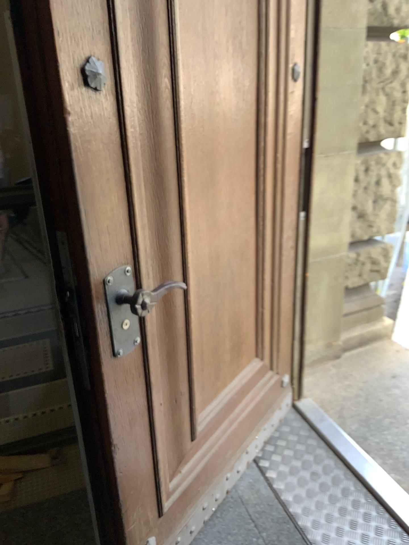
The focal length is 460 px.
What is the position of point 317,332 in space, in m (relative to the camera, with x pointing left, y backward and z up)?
(-0.59, -2.44, -0.32)

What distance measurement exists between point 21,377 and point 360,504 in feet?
6.16

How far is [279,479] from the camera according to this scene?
184cm

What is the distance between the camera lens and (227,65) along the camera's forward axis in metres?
1.22

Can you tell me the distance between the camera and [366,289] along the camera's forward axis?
2.62m

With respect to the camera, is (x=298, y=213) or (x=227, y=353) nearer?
(x=227, y=353)

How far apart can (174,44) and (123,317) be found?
1.98 ft

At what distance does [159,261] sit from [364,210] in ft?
5.20

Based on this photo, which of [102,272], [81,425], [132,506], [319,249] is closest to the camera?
[102,272]

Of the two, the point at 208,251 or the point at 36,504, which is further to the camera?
the point at 36,504

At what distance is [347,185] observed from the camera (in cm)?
221

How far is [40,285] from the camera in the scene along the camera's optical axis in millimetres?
3832

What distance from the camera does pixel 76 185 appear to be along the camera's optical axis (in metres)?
0.88

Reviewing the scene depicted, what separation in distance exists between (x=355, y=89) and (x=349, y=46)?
0.18 meters

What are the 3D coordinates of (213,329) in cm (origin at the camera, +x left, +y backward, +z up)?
(-2, -141, -18)

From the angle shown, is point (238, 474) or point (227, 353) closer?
point (227, 353)

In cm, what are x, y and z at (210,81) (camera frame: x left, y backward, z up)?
(-1, -116, 48)

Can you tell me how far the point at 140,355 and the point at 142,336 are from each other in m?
0.05

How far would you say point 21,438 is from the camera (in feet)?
6.94

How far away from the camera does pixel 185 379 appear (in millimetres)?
1316

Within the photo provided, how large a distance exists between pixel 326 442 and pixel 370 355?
785mm

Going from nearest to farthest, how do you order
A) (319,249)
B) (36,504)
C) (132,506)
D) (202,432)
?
(132,506)
(202,432)
(36,504)
(319,249)

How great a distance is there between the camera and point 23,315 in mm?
3314
